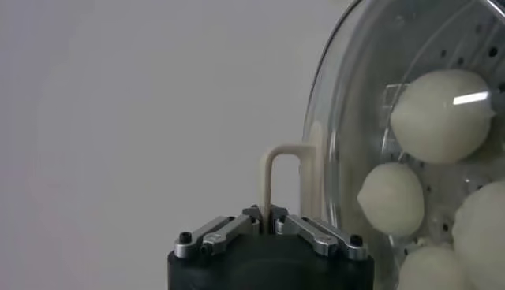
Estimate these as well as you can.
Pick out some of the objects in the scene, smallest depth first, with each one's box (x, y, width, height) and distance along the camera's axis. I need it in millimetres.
white steamed bun: [453, 181, 52, 109]; 144 mm
white steamed bun: [357, 163, 67, 73]; 263 mm

